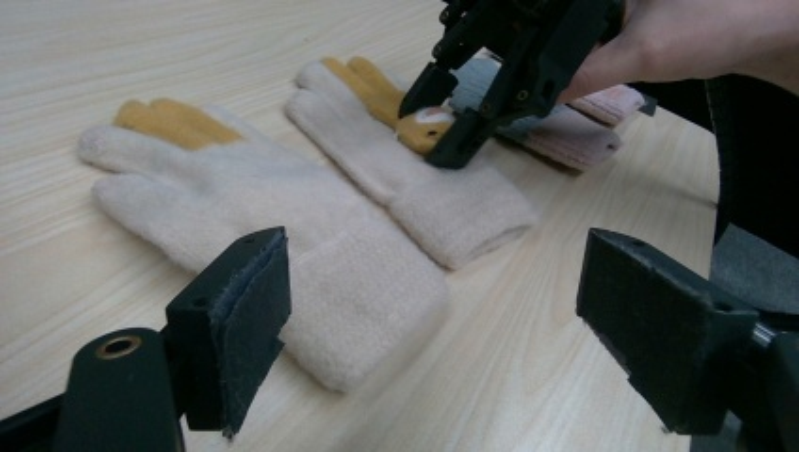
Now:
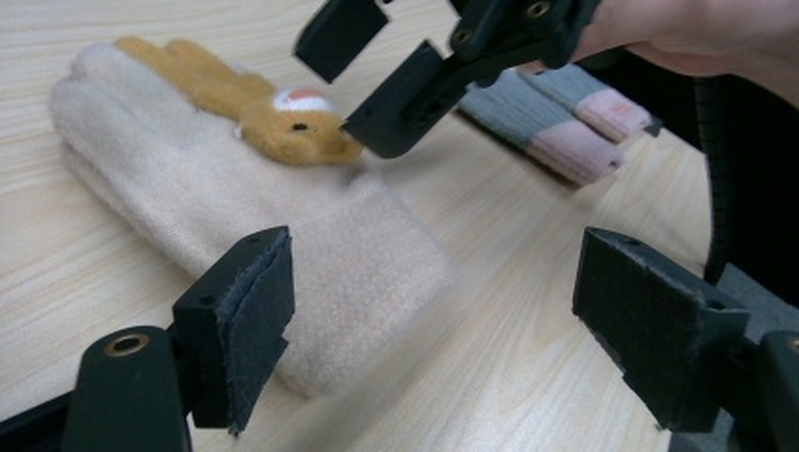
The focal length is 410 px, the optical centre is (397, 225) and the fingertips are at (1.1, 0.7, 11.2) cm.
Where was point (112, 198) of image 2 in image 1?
[141, 230]
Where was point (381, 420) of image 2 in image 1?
[413, 411]
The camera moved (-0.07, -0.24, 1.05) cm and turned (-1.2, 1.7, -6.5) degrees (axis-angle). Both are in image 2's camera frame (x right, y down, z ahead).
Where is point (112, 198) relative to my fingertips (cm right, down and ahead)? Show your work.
In image 1: (141, 230)
Lens distortion: small, but the point shifts too little to triangulate reliably
Depth ≈ 14.4 cm
Right of the camera ≈ -10.2 cm
Down from the camera ≈ -0.9 cm
Offset = (right, down, depth) - fingertips = (-10.2, -0.9, 14.4) - (1.1, 0.7, 11.2) = (-11.3, -1.6, 3.2) cm
Would closing now pinch that exact spot? no
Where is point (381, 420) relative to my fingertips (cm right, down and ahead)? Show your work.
In image 1: (413, 411)
Lens distortion: small
With the camera's turn undone = (413, 411) rotated by (1.2, -1.7, 6.5) degrees = (380, 401)
Disparity in y = 401 - 420 = -19 px
Pixels from centre = 401 - 225 = 176 px
Depth = (focal length × move down - pixels from centre × move ahead) / disparity = (410 × (-0.24) - 176 × 1.05) / (-19) = (-98.4 - 184.8) / (-19) = -283.2 / (-19) = 14.9 cm
Right of the camera = (x - centre x) × depth / focal length = (381 - 397) × 14.9 / 410 = -0.6 cm
Down from the camera = (y - centre y) × depth / focal length = (420 - 225) × 14.9 / 410 = 7.1 cm
Offset = (right, down, depth) - fingertips = (-0.6, 7.1, 14.9) - (1.1, 0.7, 11.2) = (-1.7, 6.4, 3.7) cm
Would closing now pinch that exact spot? no
